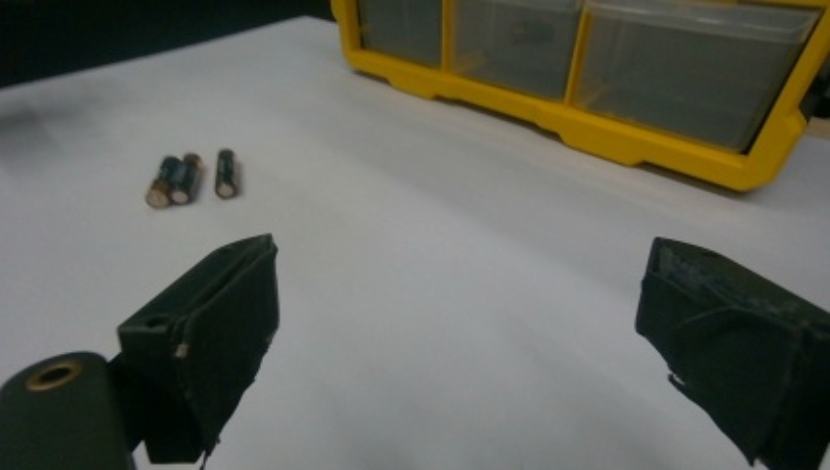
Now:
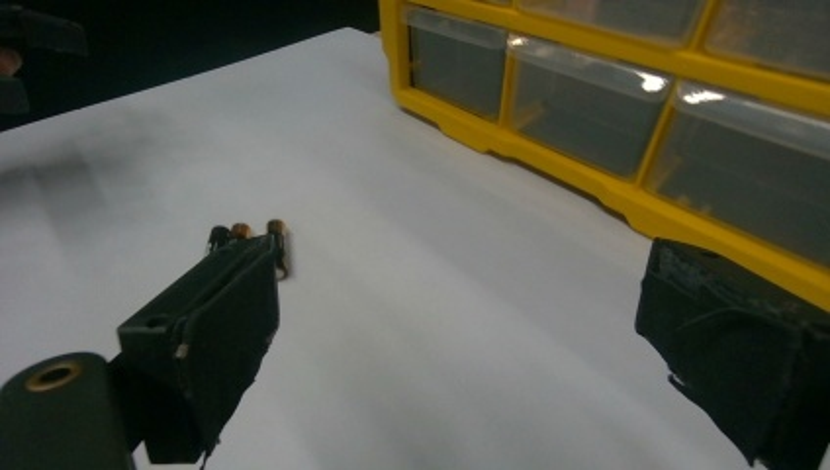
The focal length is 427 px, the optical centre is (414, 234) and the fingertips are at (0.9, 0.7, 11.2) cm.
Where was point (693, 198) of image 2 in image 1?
[619, 112]
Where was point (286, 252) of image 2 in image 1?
[236, 173]
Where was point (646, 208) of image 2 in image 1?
[576, 120]
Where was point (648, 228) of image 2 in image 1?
[580, 141]
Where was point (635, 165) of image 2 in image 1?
[564, 84]
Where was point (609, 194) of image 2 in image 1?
[543, 115]
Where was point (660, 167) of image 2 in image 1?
[587, 85]
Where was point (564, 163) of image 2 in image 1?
[502, 94]
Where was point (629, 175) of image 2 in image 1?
[560, 96]
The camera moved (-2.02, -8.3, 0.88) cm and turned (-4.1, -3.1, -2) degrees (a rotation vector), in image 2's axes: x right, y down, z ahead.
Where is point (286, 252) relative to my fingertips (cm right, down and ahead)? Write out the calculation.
In image 1: (236, 173)
Lens distortion: small
Without the rotation = (236, 173) rotated by (4.1, 3.1, 2) degrees = (263, 137)
Disparity in y = 137 - 252 = -115 px
Pixels from centre = 137 - 234 = -97 px
Depth = (focal length × move down - pixels from centre × move ahead) / disparity = (427 × (-8.3) - (-97) × 0.88) / (-115) = (-3544.1 - (-85.36)) / (-115) = -3458.74 / (-115) = 30.1 cm
Right of the camera = (x - centre x) × depth / focal length = (286 - 414) × 30.1 / 427 = -9.0 cm
Down from the camera = (y - centre y) × depth / focal length = (252 - 234) × 30.1 / 427 = 1.3 cm
From the fingertips = (right, down, depth) - fingertips = (-9.0, 1.3, 30.1) - (0.9, 0.7, 11.2) = (-9.9, 0.6, 18.9) cm
If I closed now, would that point be between the fingertips? no
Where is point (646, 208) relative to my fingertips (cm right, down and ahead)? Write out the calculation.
In image 1: (576, 120)
Lens distortion: small
Without the rotation = (576, 120) rotated by (4.1, 3.1, 2) degrees = (612, 90)
Disparity in y = 90 - 208 = -118 px
Pixels from centre = 90 - 234 = -144 px
Depth = (focal length × move down - pixels from centre × move ahead) / disparity = (427 × (-8.3) - (-144) × 0.88) / (-118) = (-3544.1 - (-126.72)) / (-118) = -3417.38 / (-118) = 29.0 cm
Right of the camera ≈ 16.0 cm
Down from the camera ≈ -1.8 cm
From the fingertips = (right, down, depth) - fingertips = (16.0, -1.8, 29.0) - (0.9, 0.7, 11.2) = (15.1, -2.5, 17.8) cm
If I closed now, would that point be between the fingertips? no
